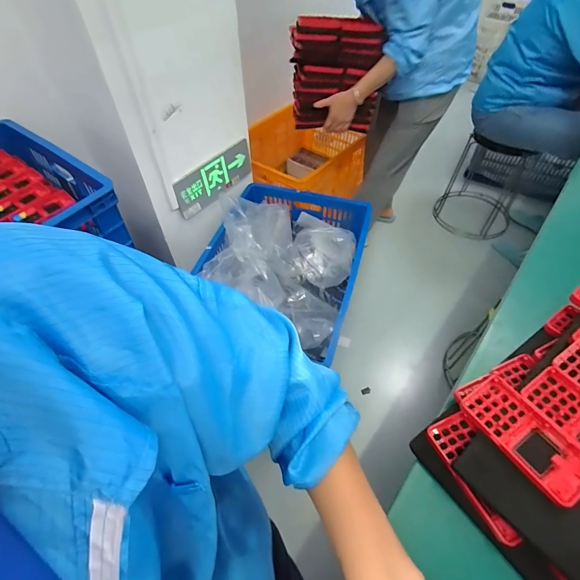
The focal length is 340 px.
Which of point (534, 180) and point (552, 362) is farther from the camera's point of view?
point (534, 180)

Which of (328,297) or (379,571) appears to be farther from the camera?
(328,297)

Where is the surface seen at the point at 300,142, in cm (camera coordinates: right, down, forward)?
(5.6, -85.2, 196.7)

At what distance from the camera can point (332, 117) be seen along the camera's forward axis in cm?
114.5

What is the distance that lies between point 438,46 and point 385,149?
329 mm

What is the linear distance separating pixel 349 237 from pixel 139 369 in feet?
3.67

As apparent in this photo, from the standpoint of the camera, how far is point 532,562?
34.3cm

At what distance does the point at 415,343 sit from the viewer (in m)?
1.51

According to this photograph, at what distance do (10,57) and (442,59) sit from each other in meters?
1.18

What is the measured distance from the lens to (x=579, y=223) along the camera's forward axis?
1261 mm

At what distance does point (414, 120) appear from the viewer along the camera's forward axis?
122.4 centimetres

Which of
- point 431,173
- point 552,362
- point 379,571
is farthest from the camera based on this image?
point 431,173

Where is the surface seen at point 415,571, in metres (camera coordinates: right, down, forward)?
(0.094, 0.214, 0.266)

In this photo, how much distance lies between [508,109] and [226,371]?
155.5 centimetres

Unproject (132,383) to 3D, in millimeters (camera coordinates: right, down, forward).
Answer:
(-94, 55, 197)

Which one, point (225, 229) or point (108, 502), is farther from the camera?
point (225, 229)

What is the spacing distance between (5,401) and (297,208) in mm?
1286

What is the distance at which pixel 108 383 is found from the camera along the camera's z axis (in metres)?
0.19

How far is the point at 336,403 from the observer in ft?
1.13

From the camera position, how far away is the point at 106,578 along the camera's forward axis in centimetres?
17.2

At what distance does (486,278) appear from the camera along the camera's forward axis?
1679 mm

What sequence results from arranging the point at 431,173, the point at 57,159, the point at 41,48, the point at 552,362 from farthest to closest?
the point at 431,173 > the point at 57,159 > the point at 41,48 > the point at 552,362

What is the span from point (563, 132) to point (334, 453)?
162.8 cm
